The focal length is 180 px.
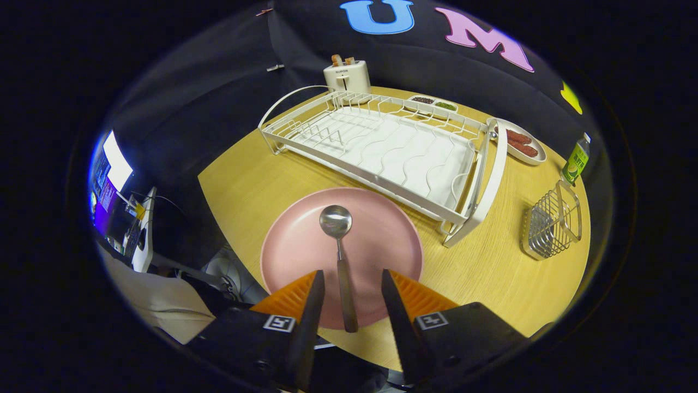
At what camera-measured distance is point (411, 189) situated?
0.837 feet

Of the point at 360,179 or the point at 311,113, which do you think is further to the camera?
the point at 311,113

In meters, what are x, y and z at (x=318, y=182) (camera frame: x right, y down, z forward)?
(-0.060, -0.042, 0.303)

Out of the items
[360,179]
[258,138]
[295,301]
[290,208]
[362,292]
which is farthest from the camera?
[258,138]

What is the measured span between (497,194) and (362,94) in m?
0.398

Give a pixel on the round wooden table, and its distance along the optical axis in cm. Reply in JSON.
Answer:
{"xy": [491, 273], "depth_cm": 16.1}

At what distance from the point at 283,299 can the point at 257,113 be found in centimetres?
95.4

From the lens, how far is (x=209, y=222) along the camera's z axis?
80.1cm

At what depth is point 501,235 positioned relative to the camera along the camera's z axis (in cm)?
18.8

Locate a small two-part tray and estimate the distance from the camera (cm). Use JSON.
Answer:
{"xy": [433, 103], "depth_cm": 43.2}

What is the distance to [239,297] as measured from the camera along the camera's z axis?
2.479 feet

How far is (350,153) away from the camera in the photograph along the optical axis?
326 millimetres

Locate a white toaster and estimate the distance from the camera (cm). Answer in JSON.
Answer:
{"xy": [347, 76], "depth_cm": 36.8}

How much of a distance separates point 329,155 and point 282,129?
0.308 meters

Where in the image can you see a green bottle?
[576, 161]

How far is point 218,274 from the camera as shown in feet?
2.799

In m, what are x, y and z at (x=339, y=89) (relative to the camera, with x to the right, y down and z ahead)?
(-0.040, -0.375, 0.411)

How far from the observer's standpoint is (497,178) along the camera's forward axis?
0.115 meters

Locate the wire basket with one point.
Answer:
(551, 226)

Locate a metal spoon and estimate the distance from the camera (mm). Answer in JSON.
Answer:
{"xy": [337, 233], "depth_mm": 223}

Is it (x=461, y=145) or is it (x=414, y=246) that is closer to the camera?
(x=414, y=246)

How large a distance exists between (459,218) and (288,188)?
275mm

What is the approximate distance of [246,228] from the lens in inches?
10.64
